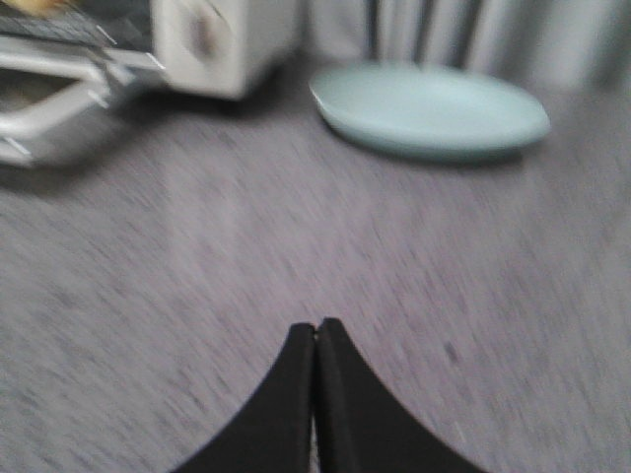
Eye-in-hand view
(1) Find the distance between pixel (48, 194) and the camera. Use a full sentence.
Solution: The estimated depth of pixel (48, 194) from the camera is 28.6 cm.
(2) I want to know how far pixel (561, 205) is from the oven at (212, 44). Use a full sentence.
Solution: The direct distance between pixel (561, 205) and the oven at (212, 44) works out to 27.8 cm.
(3) How far away does pixel (256, 41) sit from the point where this was shot? Use a full sentence.
Solution: As far as I can tell, pixel (256, 41) is 40.5 cm from the camera.
(4) the depth at the oven at (212, 44)? Use a full sentence.
Solution: The oven at (212, 44) appears at a camera distance of 37.1 cm.
(5) Estimate depth: pixel (163, 66). Use a full sentence.
Solution: Pixel (163, 66) sits 38.7 cm from the camera.
(6) closest to cam between pixel (561, 205) and pixel (147, 344)? Use a full sentence.
Solution: Out of pixel (561, 205) and pixel (147, 344), closest to the camera is pixel (147, 344).
(7) Need the farther of pixel (55, 428) and pixel (112, 75) from the camera. Use a full sentence.
Solution: Between pixel (55, 428) and pixel (112, 75), the greater distance from the camera belongs to pixel (112, 75).
